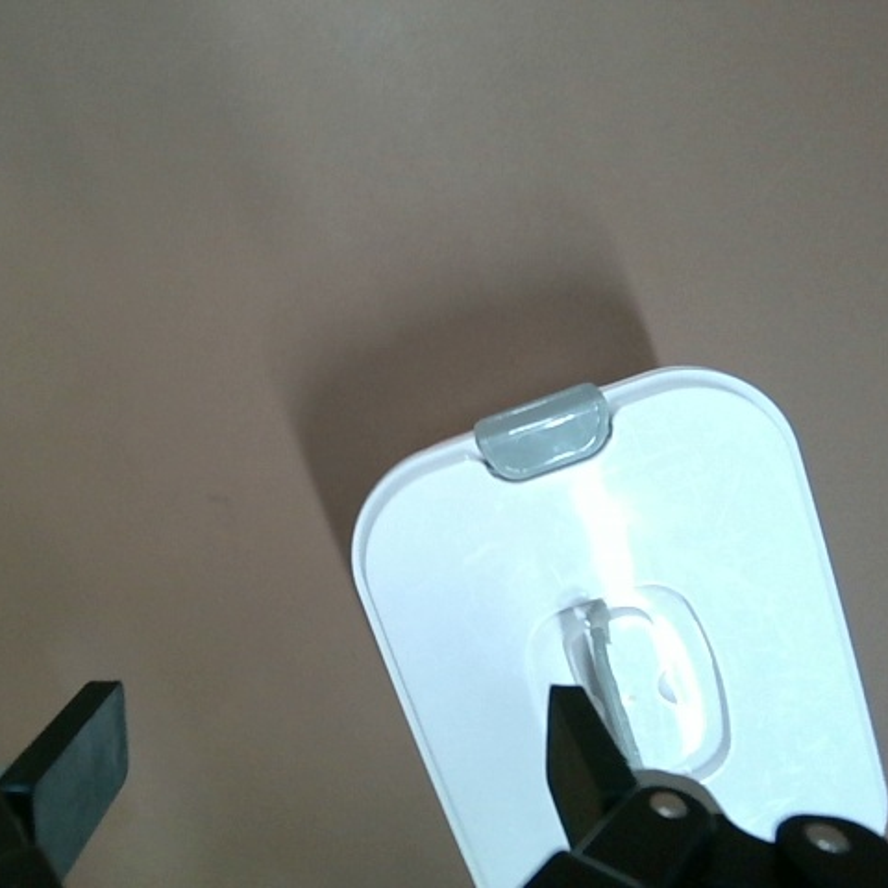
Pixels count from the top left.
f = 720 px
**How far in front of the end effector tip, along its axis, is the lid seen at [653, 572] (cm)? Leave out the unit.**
21.0

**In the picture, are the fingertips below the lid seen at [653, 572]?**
yes

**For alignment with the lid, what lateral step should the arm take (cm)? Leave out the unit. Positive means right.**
+15.3

